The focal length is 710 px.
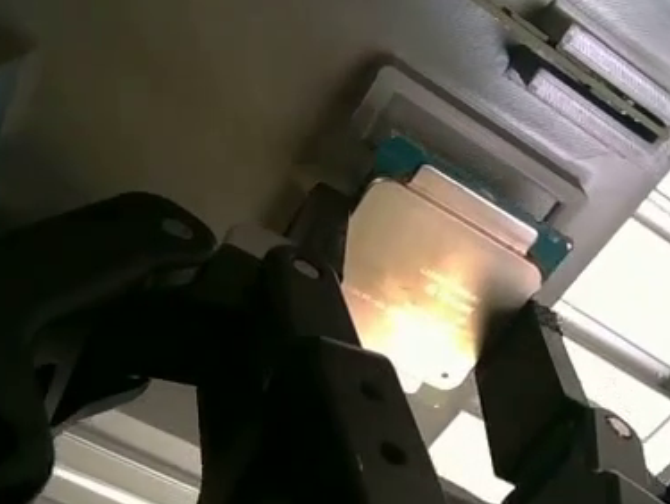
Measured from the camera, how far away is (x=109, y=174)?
0.607ft

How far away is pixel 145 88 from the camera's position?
0.175 meters

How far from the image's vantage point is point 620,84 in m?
0.141

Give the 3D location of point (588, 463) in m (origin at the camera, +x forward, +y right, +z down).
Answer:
(0.104, 0.039, 0.033)

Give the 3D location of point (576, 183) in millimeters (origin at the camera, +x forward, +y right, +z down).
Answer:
(169, 59, -17)

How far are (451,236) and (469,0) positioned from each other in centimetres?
5.6

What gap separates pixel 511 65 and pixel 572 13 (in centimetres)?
1.7

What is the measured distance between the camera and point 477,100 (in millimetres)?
168

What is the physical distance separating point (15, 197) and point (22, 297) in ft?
0.389

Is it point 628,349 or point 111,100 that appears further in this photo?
point 628,349

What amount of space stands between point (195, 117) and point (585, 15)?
93mm

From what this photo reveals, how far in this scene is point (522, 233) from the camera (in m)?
0.142

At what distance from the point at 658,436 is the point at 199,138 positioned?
0.551ft

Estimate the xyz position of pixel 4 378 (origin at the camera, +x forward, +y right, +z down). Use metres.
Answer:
(0.071, -0.032, 0.012)

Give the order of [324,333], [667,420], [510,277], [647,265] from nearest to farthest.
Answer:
[324,333]
[510,277]
[647,265]
[667,420]

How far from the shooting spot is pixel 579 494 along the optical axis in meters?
0.100

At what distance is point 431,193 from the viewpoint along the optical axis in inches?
5.48

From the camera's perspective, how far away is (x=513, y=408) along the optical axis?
5.38 inches

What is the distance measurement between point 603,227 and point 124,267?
12.7 centimetres

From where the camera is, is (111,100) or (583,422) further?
(111,100)

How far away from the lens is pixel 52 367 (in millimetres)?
90

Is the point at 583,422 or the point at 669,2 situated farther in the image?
the point at 669,2

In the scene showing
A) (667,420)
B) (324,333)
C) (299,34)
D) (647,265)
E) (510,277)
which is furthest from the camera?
(667,420)
